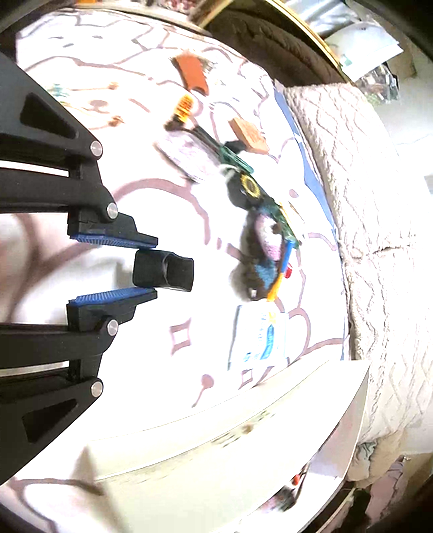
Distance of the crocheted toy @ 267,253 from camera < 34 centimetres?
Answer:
Yes
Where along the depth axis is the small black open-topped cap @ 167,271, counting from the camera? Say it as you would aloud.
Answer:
Eleven centimetres
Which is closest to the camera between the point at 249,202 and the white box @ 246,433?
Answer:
The white box @ 246,433
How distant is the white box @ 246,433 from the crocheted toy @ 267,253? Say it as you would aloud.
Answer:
Sixteen centimetres
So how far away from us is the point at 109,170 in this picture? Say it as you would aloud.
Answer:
Fifteen centimetres
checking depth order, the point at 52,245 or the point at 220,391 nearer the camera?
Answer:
The point at 52,245
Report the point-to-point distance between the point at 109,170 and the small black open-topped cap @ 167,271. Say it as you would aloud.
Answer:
Eleven centimetres
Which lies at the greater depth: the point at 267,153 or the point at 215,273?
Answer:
The point at 267,153
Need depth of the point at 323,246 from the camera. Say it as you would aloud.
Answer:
Thirty-one centimetres
